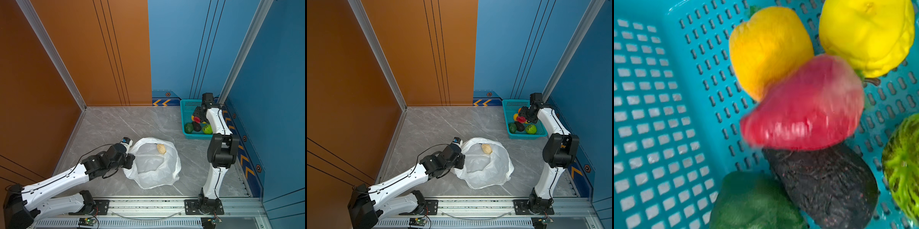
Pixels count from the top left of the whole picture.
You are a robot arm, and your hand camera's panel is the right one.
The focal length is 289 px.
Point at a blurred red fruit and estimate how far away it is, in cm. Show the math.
Pixel: (804, 103)
Edges: (753, 147), (859, 78)
Apparent span = sqrt((859 - 753)^2 + (147 - 78)^2) = 126 px
Physical span: about 6.7 cm
Distance = focal length * physical span / apparent span = 289 * 6.7 / 126 = 15.4 cm
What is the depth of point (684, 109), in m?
0.25
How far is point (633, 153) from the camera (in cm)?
19.2
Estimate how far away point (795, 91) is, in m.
0.15
